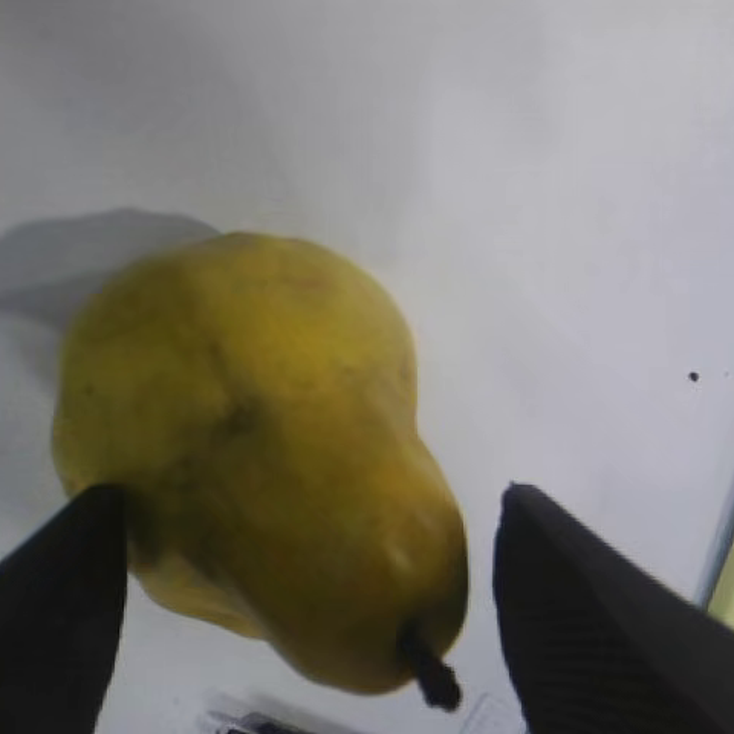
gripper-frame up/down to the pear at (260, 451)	up by 2.2 centimetres
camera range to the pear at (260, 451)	10.2 centimetres
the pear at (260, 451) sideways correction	left by 0.7 centimetres
